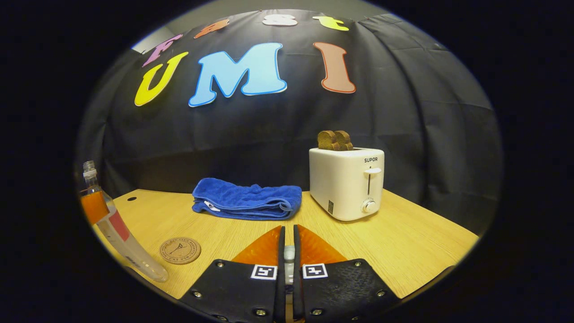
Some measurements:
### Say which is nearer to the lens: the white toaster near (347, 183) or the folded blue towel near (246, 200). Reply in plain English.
Between the white toaster near (347, 183) and the folded blue towel near (246, 200), the one more in the foreground is the white toaster.

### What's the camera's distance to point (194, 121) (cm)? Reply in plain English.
The estimated depth of point (194, 121) from the camera is 38.3 centimeters.

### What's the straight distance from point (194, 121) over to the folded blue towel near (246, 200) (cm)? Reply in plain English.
The distance from point (194, 121) to the folded blue towel near (246, 200) is 33.2 centimeters.

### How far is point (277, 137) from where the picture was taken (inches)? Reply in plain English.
Along the camera's viewing axis, point (277, 137) is 17.2 inches out.

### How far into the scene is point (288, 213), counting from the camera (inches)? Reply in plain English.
The depth of point (288, 213) is 12.0 inches.

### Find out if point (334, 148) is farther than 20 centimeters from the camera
Yep

